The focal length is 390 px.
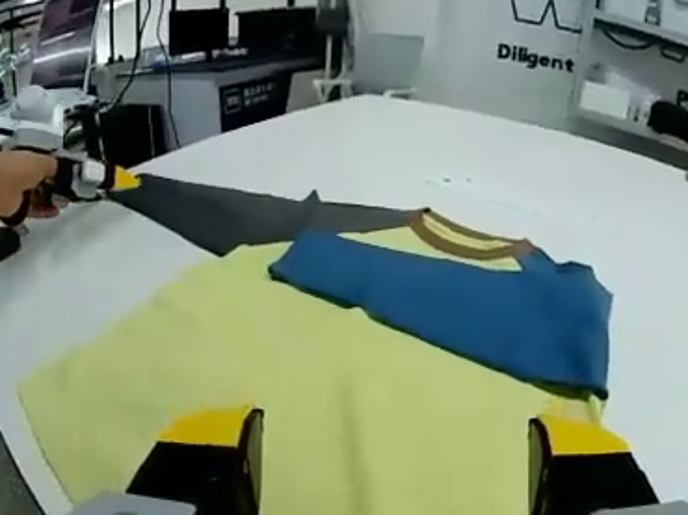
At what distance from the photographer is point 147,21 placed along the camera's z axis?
4.242 meters

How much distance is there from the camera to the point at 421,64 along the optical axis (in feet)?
6.996

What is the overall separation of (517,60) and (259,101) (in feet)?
5.574

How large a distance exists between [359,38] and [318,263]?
2.356 meters

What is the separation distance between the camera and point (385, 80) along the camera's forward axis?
2.270m

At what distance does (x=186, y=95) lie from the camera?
6.784 feet

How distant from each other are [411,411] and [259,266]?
0.643 ft

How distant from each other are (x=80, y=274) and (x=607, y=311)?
1.650ft

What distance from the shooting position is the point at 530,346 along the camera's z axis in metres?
0.264

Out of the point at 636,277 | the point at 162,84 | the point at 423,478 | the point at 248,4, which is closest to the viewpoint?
the point at 423,478

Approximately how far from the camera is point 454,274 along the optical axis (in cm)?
34.5

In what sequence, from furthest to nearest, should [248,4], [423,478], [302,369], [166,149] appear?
[248,4]
[166,149]
[302,369]
[423,478]

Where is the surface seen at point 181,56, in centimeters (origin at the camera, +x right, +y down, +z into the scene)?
(-122.3, -143.2, 242.1)

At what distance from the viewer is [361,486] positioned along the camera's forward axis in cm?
18.4

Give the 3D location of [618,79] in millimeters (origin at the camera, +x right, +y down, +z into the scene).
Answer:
(1470, -969, 1588)

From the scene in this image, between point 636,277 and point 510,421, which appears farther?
point 636,277

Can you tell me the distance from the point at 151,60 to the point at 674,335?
121.19 inches

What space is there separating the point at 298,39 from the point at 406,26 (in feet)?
3.034

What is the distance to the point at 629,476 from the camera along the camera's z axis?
0.057 metres

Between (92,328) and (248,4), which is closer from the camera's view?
(92,328)

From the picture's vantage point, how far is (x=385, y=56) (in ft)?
7.221

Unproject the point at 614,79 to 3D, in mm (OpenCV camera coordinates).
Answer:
(1457, -973, 1606)
